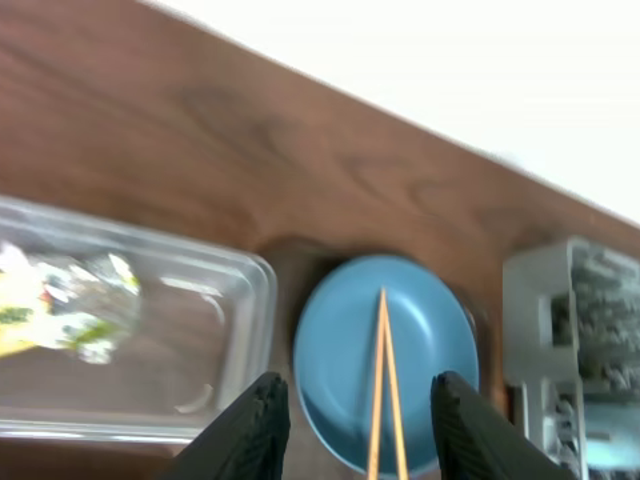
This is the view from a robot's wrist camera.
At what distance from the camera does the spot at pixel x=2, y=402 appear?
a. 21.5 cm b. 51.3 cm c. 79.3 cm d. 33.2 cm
d
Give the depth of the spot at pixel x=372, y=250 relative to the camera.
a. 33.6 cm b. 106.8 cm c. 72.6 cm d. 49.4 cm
d
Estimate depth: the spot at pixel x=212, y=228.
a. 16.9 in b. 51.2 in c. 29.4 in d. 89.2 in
a
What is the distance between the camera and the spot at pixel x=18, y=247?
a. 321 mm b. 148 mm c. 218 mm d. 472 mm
a
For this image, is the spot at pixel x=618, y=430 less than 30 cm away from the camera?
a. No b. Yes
a
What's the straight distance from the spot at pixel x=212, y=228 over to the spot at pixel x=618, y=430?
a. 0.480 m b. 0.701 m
a
